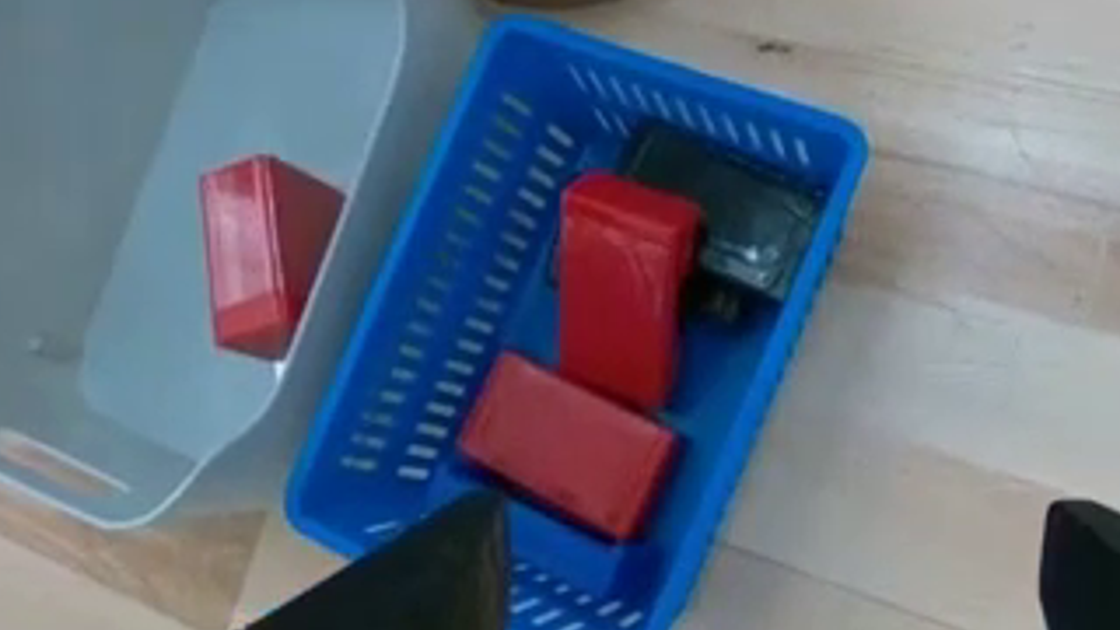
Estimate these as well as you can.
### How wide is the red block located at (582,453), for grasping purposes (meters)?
0.033 m

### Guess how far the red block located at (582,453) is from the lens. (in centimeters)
32.5 cm

